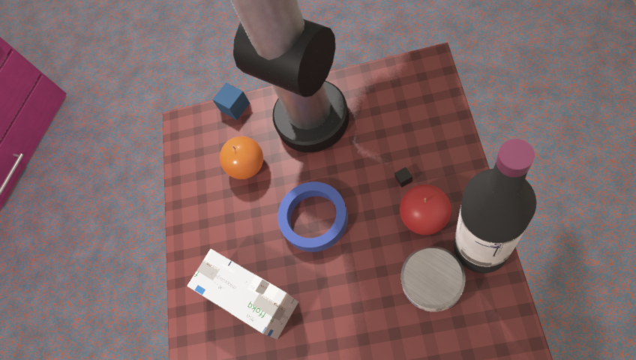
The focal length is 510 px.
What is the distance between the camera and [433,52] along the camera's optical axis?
0.86m

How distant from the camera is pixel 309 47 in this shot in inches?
24.68

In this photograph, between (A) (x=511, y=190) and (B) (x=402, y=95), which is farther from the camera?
(B) (x=402, y=95)

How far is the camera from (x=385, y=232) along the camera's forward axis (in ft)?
2.46

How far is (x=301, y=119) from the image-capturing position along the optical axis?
77.8cm

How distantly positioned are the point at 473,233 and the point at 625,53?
52.58 inches

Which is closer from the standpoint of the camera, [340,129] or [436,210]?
[436,210]

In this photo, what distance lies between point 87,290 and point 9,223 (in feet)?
1.39

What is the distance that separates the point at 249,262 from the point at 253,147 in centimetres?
17.9

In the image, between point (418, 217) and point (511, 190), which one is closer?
point (511, 190)

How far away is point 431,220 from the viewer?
0.69 m

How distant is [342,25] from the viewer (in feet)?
5.95

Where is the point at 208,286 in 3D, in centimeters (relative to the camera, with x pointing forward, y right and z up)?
(69.5, -15.1, -14.6)

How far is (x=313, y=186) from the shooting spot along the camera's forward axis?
776 mm

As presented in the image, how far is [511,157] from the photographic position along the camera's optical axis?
0.45 m

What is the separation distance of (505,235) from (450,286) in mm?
154

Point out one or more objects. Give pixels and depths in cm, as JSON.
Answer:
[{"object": "can", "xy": [433, 278], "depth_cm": 67.7}, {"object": "block", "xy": [403, 177], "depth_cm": 75.9}, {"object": "bottle", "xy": [496, 209], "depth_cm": 51.3}]

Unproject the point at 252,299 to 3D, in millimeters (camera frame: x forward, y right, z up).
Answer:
(676, -88, -160)
